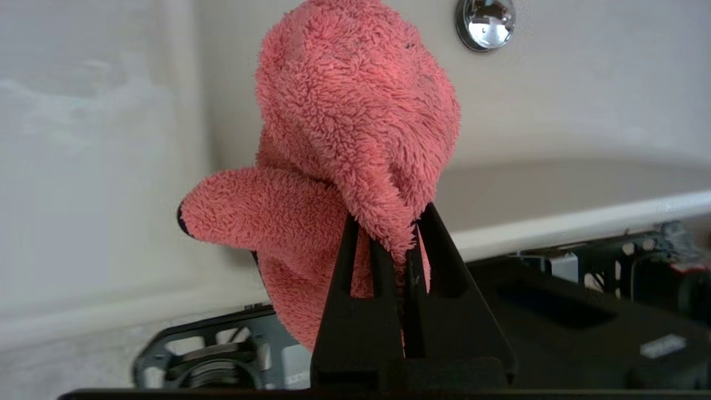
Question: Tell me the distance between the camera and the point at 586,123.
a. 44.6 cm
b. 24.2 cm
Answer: a

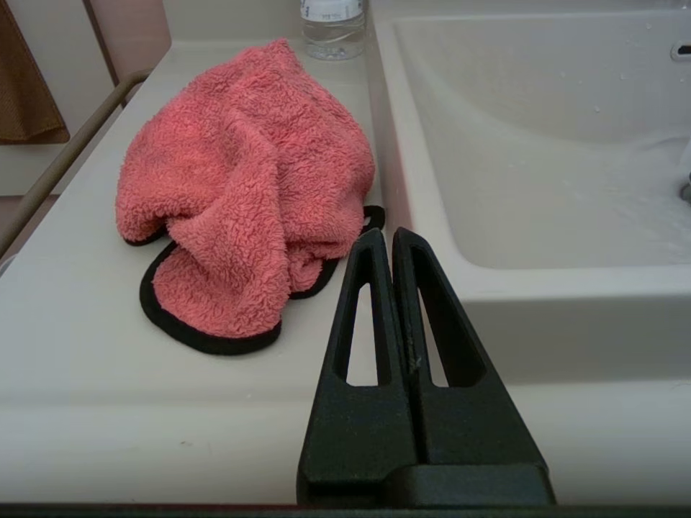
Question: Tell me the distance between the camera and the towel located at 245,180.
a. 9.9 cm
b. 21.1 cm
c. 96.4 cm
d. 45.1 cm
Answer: b

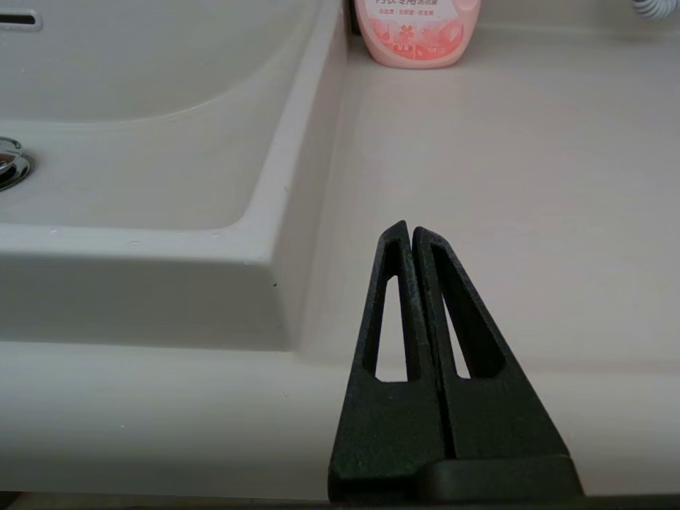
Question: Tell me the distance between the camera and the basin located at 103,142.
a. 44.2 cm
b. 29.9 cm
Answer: a

